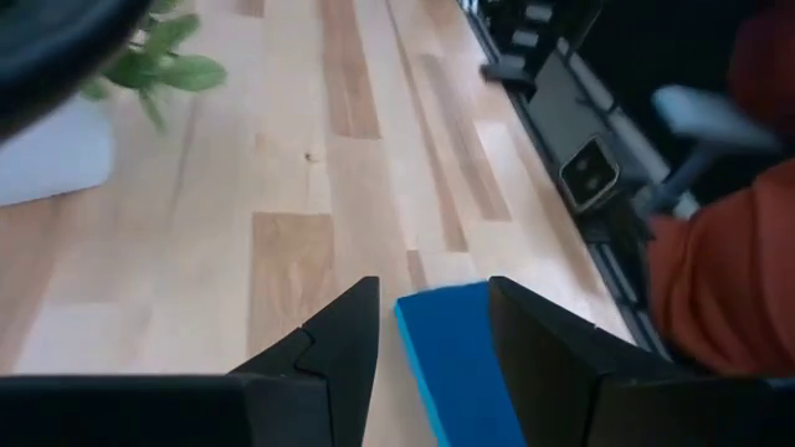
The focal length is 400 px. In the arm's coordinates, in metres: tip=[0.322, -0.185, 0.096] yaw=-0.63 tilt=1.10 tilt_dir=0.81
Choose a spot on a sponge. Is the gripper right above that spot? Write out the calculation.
Sponge: pixel (454, 361)
Where the gripper would land: (369, 414)
Gap right in the picture ≈ 0.038 m
Gap up in the picture ≈ 0.024 m
Picture right, in the arm's axes = (cos(yaw), sin(yaw)) = (cos(-0.63), sin(-0.63)) = (0.808, -0.589)
Picture up, in the arm's axes = (-sin(yaw), cos(yaw)) = (0.589, 0.808)
Move = gap right * picture right + gap up * picture up = 0.038 * (0.808, -0.589) + 0.024 * (0.589, 0.808) = (0.045, -0.003) m
Goal = tip + move = (0.322, -0.185) + (0.045, -0.003) = (0.367, -0.188) m
Length of the move = sqrt(0.045^2 + (-0.003)^2) = 0.045 m
Lined up (within 0.02 m)? 0.045 >= 0.02, so no
